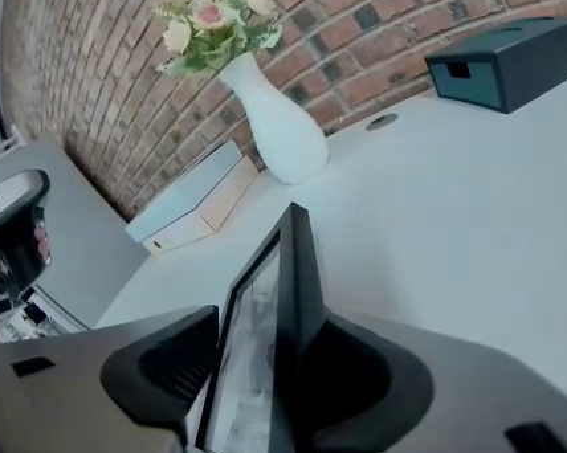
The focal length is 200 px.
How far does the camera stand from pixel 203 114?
46.1 cm

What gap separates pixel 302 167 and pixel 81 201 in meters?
1.026

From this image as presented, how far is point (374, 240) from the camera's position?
16.5 cm

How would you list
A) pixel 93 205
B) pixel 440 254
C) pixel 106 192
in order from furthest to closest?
pixel 106 192, pixel 93 205, pixel 440 254

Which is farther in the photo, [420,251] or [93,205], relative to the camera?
[93,205]

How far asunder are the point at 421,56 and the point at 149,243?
2.569ft

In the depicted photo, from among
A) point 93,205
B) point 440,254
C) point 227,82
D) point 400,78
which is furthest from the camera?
point 93,205

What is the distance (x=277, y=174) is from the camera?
324 millimetres

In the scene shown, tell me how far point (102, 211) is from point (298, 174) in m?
0.990

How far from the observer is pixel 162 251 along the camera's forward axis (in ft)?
1.642

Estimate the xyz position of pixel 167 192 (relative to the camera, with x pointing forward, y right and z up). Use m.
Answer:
(0.333, -0.214, 0.060)

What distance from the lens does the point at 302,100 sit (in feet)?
1.286

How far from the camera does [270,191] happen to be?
0.377 m

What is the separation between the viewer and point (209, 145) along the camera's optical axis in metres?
0.523

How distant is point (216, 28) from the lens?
0.154 meters

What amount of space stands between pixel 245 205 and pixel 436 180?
317 millimetres

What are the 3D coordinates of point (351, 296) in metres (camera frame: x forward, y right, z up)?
(0.142, 0.049, -0.050)

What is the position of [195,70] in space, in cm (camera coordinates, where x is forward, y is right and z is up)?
(19.7, -10.8, 19.6)

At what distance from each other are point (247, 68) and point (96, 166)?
39.53 inches

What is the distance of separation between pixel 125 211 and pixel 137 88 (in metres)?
0.733

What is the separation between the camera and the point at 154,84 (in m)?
0.413

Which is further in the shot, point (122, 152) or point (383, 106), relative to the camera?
point (122, 152)

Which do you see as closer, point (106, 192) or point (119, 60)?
point (119, 60)
